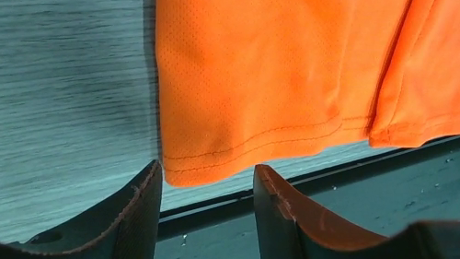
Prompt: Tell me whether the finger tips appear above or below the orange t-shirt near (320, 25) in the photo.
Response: Below.

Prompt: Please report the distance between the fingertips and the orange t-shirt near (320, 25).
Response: 7.9 centimeters.

